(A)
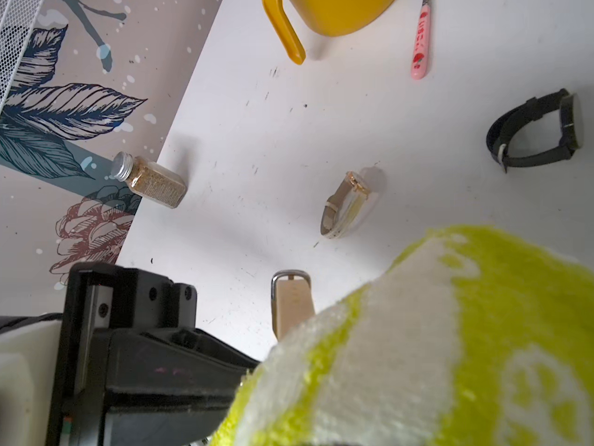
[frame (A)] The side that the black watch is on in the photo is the right.
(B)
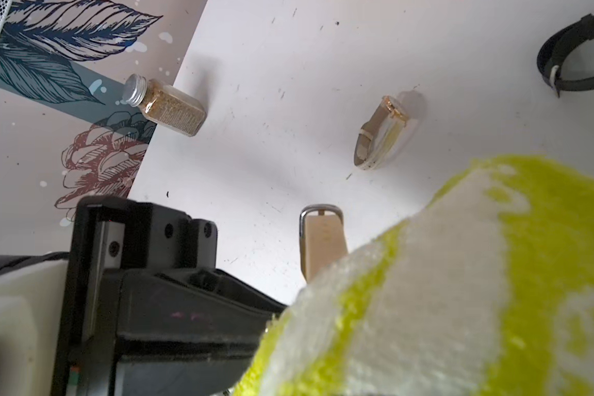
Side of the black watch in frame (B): right.
